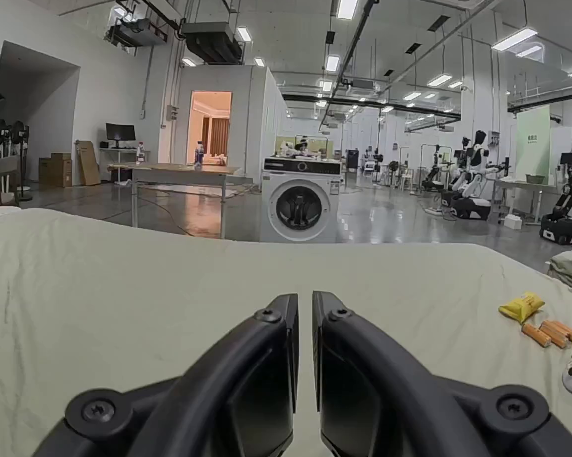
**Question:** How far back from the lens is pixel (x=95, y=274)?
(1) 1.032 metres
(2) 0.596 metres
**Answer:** 2

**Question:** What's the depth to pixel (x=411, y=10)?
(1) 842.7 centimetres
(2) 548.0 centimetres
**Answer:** 2

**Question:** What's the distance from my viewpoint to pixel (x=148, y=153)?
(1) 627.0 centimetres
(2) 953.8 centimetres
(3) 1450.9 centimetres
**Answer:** 1

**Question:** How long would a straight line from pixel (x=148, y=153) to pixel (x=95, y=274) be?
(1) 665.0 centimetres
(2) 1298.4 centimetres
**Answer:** 1

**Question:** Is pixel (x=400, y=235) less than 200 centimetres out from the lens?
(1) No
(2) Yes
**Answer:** 1

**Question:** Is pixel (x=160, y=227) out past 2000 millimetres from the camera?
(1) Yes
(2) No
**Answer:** 1

